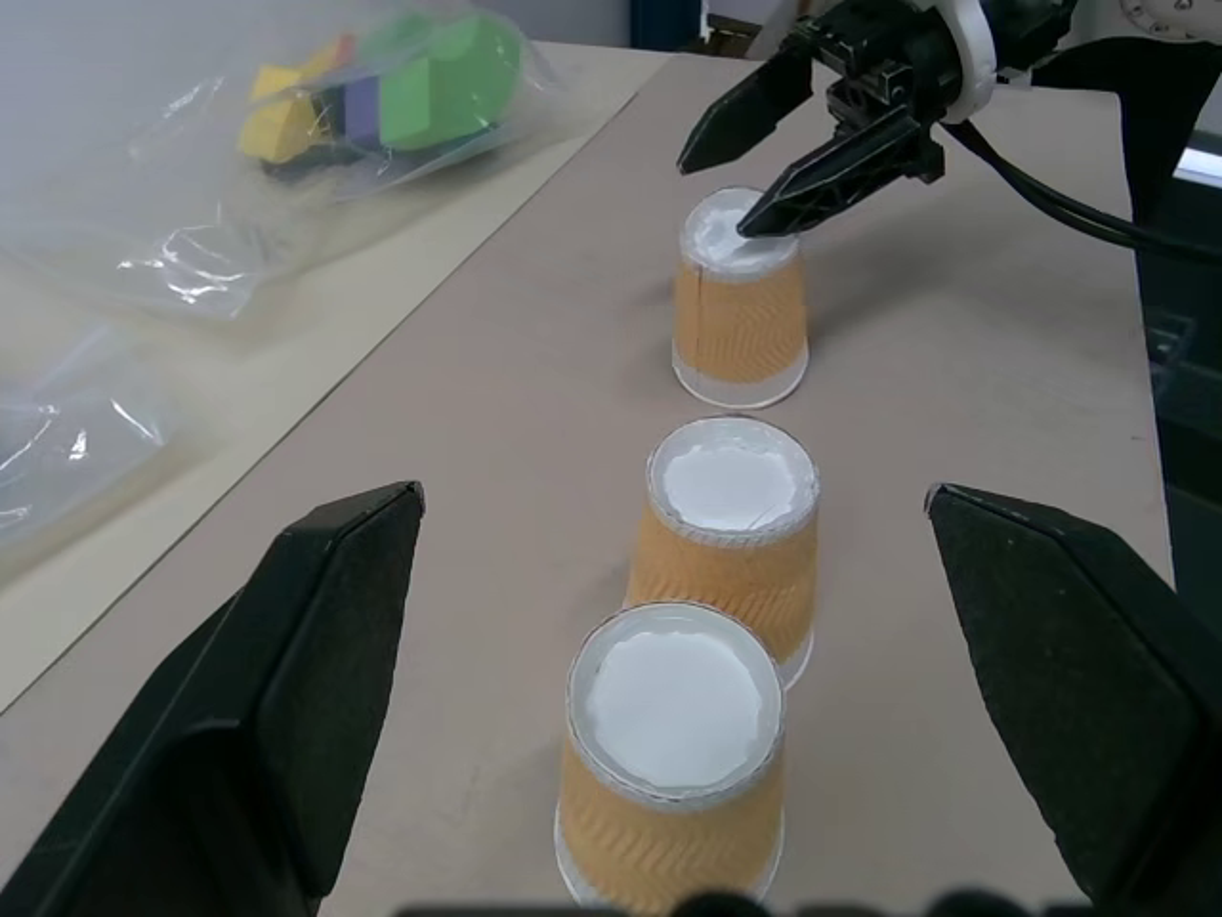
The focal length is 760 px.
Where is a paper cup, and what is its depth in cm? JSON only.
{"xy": [669, 812], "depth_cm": 16.4}
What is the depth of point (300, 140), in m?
0.55
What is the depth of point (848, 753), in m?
0.24
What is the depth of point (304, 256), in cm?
48.7
